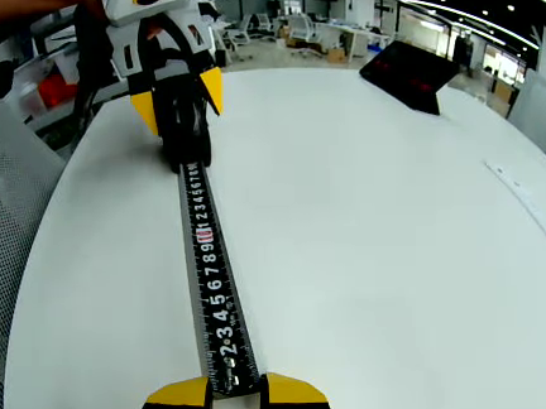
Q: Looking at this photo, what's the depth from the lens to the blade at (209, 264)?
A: ~154 mm
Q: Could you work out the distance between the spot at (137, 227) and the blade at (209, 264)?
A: ~77 mm
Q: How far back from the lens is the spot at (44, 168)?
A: ~251 mm
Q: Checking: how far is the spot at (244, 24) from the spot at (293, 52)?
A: ~1162 mm
